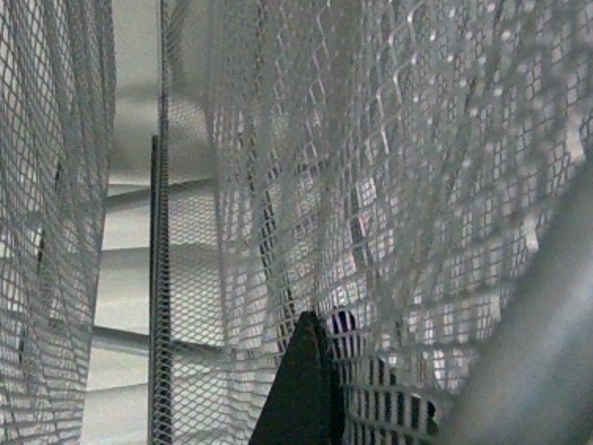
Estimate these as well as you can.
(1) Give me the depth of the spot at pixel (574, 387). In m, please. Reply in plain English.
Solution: The estimated depth of the spot at pixel (574, 387) from the camera is 0.089 m.
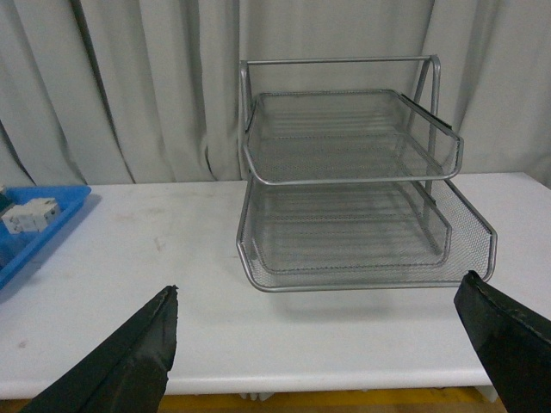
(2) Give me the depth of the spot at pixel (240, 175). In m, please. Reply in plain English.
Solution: The estimated depth of the spot at pixel (240, 175) from the camera is 0.742 m.
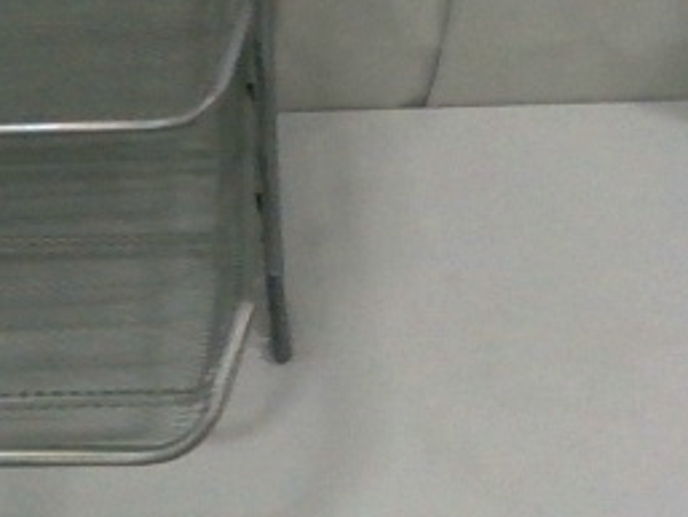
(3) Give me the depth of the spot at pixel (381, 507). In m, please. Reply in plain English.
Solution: The estimated depth of the spot at pixel (381, 507) from the camera is 0.461 m.
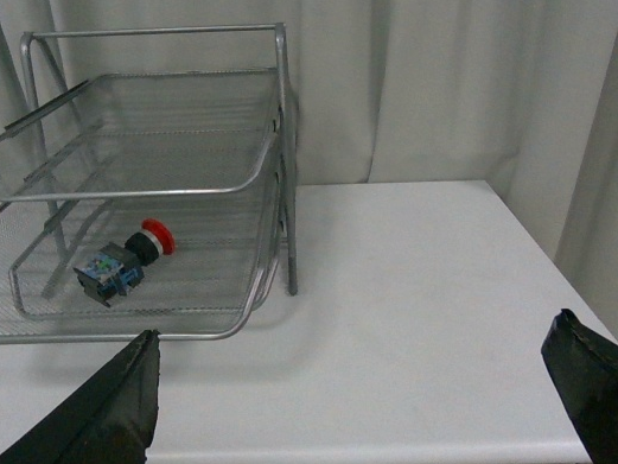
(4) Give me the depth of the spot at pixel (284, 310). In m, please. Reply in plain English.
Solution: The estimated depth of the spot at pixel (284, 310) from the camera is 0.516 m.
